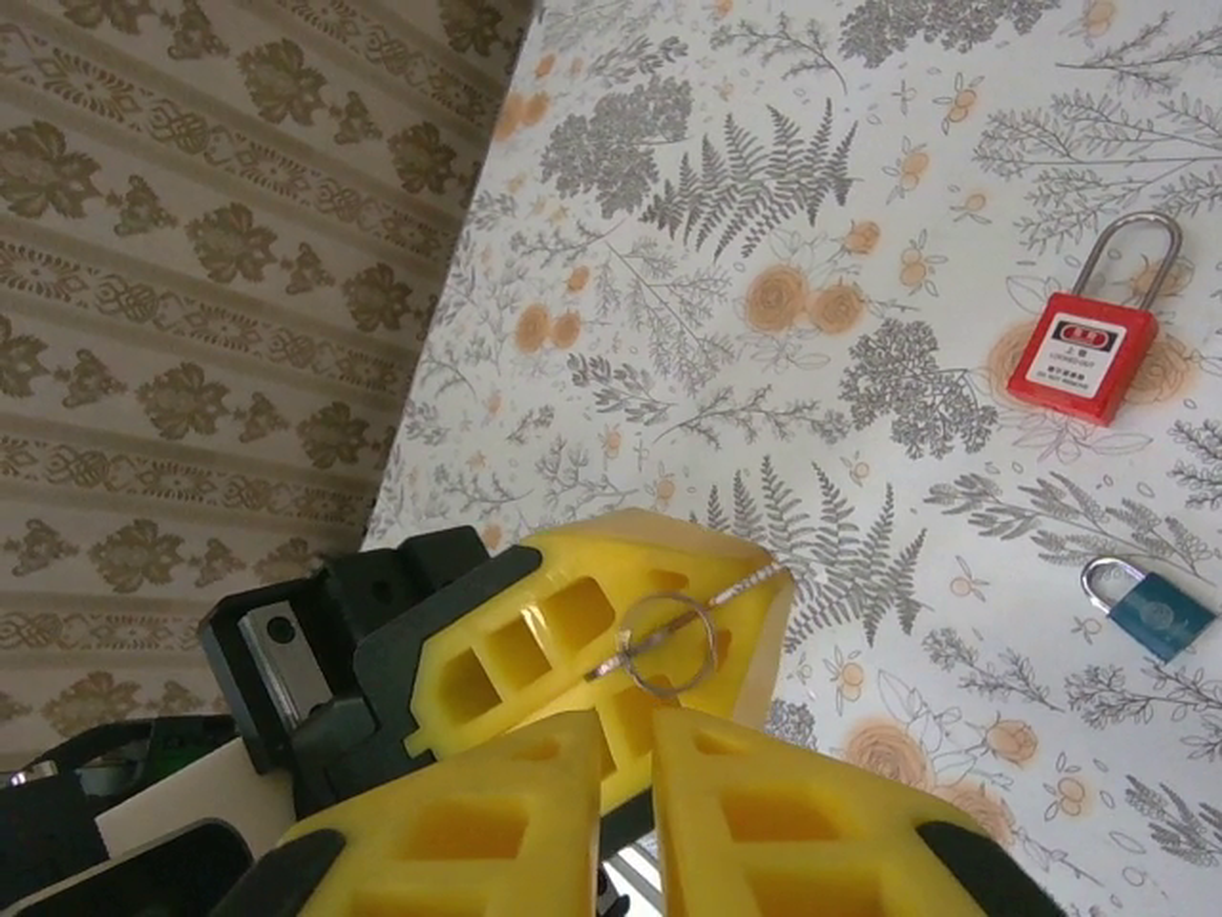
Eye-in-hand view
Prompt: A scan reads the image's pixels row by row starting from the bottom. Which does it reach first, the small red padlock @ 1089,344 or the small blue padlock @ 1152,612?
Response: The small blue padlock.

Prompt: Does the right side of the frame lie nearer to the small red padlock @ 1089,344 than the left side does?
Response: Yes.

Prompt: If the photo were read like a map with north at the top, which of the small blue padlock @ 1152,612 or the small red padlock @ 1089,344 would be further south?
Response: The small blue padlock.

